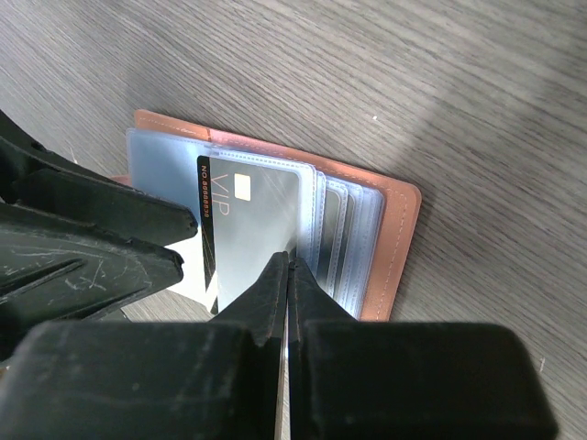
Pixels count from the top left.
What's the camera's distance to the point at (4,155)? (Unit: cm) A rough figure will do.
16 centimeters
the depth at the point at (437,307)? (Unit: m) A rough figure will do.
0.13 meters
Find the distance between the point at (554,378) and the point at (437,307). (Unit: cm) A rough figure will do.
4 centimeters
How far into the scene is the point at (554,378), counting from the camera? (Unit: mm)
116 millimeters
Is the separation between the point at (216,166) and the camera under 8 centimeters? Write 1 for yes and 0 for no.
0
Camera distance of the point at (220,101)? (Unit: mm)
164 millimeters
